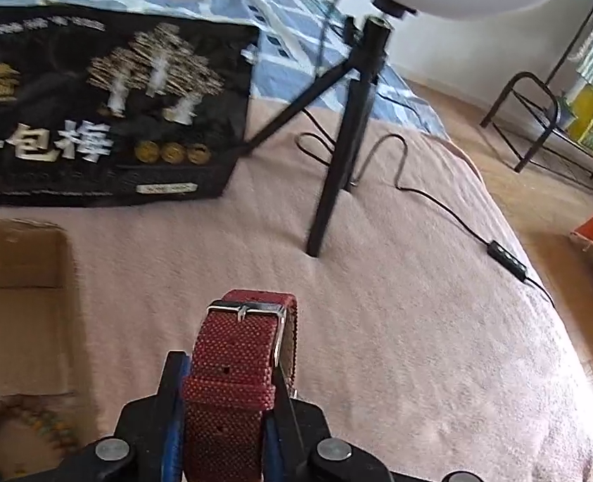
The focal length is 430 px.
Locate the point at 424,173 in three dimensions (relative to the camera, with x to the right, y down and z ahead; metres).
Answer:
(0.178, -0.092, 0.575)

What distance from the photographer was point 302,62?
713mm

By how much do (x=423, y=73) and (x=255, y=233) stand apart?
185.8cm

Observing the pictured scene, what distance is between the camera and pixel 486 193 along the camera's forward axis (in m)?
0.64

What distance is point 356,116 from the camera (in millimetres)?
344

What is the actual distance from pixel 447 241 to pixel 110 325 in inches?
15.09

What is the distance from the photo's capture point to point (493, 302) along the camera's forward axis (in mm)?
454

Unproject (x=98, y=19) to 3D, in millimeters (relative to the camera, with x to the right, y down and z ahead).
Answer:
(-125, -151, 240)

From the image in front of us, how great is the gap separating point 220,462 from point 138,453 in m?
0.03

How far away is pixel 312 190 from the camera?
447 mm

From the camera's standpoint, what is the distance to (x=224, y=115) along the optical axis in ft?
1.06

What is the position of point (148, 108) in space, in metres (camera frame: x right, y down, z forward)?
(-0.105, -0.098, 0.295)

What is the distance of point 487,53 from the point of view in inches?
74.34

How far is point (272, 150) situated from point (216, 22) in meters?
0.20

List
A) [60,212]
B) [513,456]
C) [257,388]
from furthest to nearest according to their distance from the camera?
[513,456] → [60,212] → [257,388]

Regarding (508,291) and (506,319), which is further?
(508,291)

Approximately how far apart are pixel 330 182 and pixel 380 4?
0.508ft

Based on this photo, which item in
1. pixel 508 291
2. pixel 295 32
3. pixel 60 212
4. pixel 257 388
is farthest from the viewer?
pixel 295 32

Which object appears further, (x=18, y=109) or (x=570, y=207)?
(x=570, y=207)

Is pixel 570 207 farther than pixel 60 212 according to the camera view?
Yes

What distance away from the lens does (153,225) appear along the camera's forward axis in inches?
13.04

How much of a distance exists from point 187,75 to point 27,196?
153mm

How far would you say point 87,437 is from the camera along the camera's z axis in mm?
179
